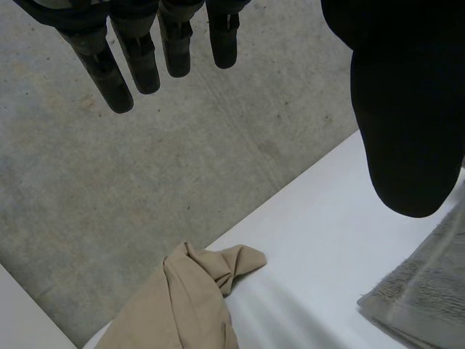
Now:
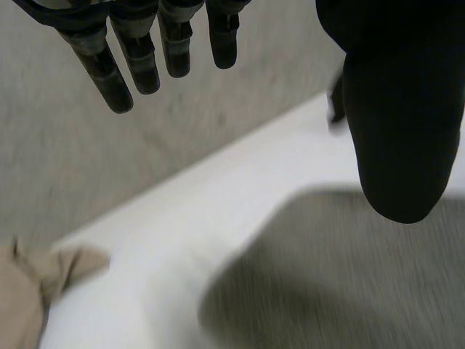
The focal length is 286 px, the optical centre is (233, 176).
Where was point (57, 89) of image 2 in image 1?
[184, 117]
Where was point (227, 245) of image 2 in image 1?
[397, 223]
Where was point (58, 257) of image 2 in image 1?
[222, 256]
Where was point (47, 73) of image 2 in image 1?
[176, 104]
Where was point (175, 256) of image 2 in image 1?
[337, 242]
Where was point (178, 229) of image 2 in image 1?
[326, 220]
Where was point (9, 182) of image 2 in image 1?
[158, 202]
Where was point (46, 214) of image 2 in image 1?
[187, 228]
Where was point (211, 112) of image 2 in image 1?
[316, 114]
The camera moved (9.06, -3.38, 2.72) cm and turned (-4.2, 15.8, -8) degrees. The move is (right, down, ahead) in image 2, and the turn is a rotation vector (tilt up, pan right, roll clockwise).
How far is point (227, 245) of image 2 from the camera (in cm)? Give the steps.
Match in image 1: (397, 223)
Lens distortion: small
Corrected for the turn = (397, 223) rotated by (4.2, -15.8, 8) degrees = (298, 213)
Parallax in x = 298 - 227 = 71 px
Pixels from centre = 298 - 233 = 65 px
Depth = (focal length * move right - pixels from centre * move ahead) / parallax = (286 * 9.06 - 65 * 2.72) / 71 = (2591.16 - 176.8) / 71 = 2414.36 / 71 = 34.0 cm
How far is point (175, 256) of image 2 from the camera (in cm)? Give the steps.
Match in image 1: (337, 242)
Lens distortion: small
Corrected for the turn = (337, 242) rotated by (4.2, -15.8, 8) degrees = (245, 225)
Parallax in x = 245 - 175 = 70 px
Pixels from centre = 245 - 233 = 12 px
Depth = (focal length * move right - pixels from centre * move ahead) / parallax = (286 * 9.06 - 12 * 2.72) / 70 = (2591.16 - 32.64) / 70 = 2558.52 / 70 = 36.6 cm
